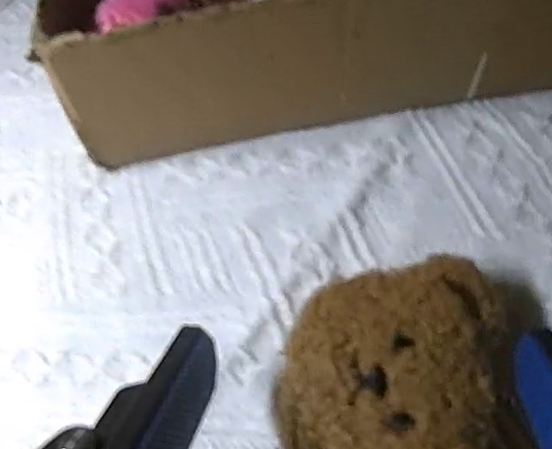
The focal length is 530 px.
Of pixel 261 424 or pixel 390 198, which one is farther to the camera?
pixel 390 198

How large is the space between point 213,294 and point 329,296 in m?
0.05

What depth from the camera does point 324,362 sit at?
0.12 m

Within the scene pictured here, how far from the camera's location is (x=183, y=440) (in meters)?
0.10

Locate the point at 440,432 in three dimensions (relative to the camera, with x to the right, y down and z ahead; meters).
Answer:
(0.034, 0.046, 0.103)

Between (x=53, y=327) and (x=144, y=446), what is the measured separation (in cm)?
9.3

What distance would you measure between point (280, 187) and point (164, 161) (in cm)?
4.6

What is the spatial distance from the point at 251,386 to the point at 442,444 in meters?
0.06

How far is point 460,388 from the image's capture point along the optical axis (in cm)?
10.9

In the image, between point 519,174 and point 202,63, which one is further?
point 519,174

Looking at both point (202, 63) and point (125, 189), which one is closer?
point (202, 63)

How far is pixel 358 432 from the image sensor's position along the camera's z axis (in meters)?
0.10

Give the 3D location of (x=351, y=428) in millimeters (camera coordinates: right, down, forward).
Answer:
(15, 44, 106)

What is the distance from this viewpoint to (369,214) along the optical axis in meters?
0.17

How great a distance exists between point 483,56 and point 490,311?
93 mm

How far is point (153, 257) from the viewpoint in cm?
17.1

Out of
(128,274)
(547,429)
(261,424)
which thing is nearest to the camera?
(547,429)

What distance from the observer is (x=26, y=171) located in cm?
19.8

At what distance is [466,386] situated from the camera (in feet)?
0.36

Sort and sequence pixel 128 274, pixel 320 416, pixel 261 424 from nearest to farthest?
pixel 320 416 → pixel 261 424 → pixel 128 274

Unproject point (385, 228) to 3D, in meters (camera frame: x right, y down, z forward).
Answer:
(0.035, 0.001, 0.167)

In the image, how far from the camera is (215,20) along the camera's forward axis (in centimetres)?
13.4

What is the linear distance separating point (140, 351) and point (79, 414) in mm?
28
